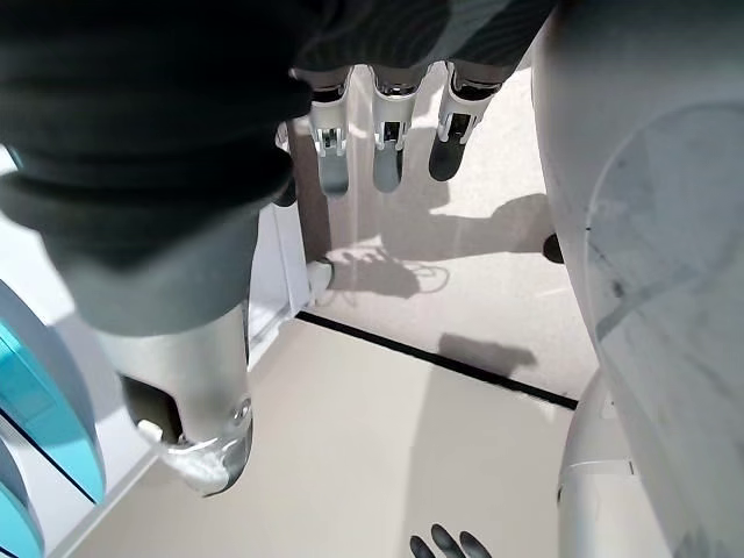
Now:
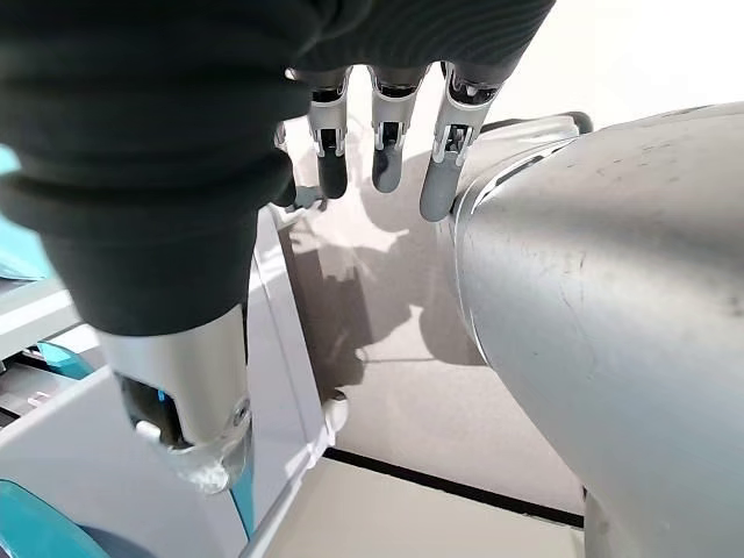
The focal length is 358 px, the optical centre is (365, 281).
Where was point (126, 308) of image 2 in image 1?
on the gripper
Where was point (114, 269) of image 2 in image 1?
on the gripper
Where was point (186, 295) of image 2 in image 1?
on the gripper
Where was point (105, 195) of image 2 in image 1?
on the gripper
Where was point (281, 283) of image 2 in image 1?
hidden
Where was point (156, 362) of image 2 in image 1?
on the gripper
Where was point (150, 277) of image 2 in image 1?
on the gripper
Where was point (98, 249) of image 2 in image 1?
on the gripper
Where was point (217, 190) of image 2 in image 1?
on the gripper
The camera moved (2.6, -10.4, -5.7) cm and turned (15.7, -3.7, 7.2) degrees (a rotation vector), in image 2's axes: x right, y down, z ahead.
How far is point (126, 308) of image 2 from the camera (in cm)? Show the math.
In image 1: it moves with the camera, so can't triangulate
Depth ≈ 5.5 cm
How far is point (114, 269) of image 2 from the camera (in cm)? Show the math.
In image 1: it moves with the camera, so can't triangulate
Depth ≈ 5.1 cm
